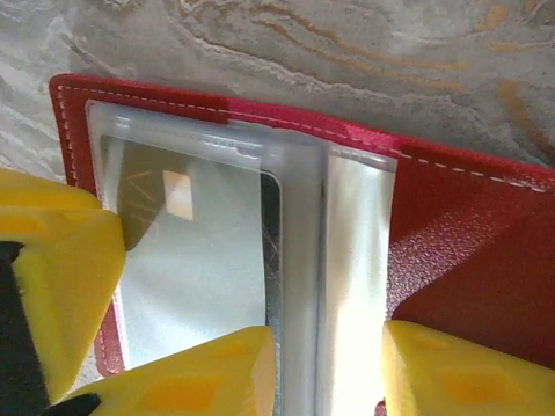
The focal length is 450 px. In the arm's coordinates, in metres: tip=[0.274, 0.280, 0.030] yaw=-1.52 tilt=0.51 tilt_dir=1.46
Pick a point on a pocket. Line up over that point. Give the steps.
Pocket: pixel (351, 242)
Where the gripper would land: (345, 322)
Offset right in the picture ≈ 0.001 m
Offset up in the picture ≈ 0.020 m
Picture right, in the arm's axes = (cos(yaw), sin(yaw)) = (cos(-1.52), sin(-1.52)) = (0.051, -0.999)
Picture up, in the arm's axes = (-sin(yaw), cos(yaw)) = (0.999, 0.051)
Move = offset right × picture right + offset up × picture up = 0.001 × (0.051, -0.999) + 0.020 × (0.999, 0.051) = (0.020, 0.000) m
New position = tip + move = (0.274, 0.280) + (0.020, 0.000) = (0.294, 0.280) m
Distance to move = √(0.020² + 0.000²) = 0.02000 m
Already lined up (within 0.02 m)? 0.02000 ≥ 0.02, so no
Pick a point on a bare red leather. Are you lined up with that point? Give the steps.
Bare red leather: pixel (531, 254)
Where the gripper would land: (345, 322)
Offset right in the picture ≈ 0.034 m
Offset up in the picture ≈ 0.027 m
Picture right, in the arm's axes = (cos(yaw), sin(yaw)) = (cos(-1.52), sin(-1.52)) = (0.051, -0.999)
Picture up, in the arm's axes = (-sin(yaw), cos(yaw)) = (0.999, 0.051)
Move = offset right × picture right + offset up × picture up = 0.034 × (0.051, -0.999) + 0.027 × (0.999, 0.051) = (0.029, -0.033) m
New position = tip + move = (0.274, 0.280) + (0.029, -0.033) = (0.303, 0.247) m
Distance to move = √(0.029² + (-0.033)²) = 0.044 m
Lined up (within 0.02 m)? 0.044 ≥ 0.02, so no
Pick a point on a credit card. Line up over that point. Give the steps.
Credit card: pixel (201, 265)
Where the gripper would land: (345, 322)
Offset right in the picture ≈ -0.035 m
Offset up in the picture ≈ 0.009 m
Picture right, in the arm's axes = (cos(yaw), sin(yaw)) = (cos(-1.52), sin(-1.52)) = (0.051, -0.999)
Picture up, in the arm's axes = (-sin(yaw), cos(yaw)) = (0.999, 0.051)
Move = offset right × picture right + offset up × picture up = -0.035 × (0.051, -0.999) + 0.009 × (0.999, 0.051) = (0.007, 0.035) m
New position = tip + move = (0.274, 0.280) + (0.007, 0.035) = (0.281, 0.315) m
Distance to move = √(0.007² + 0.035²) = 0.036 m
Already lined up (within 0.02 m)? 0.036 ≥ 0.02, so no
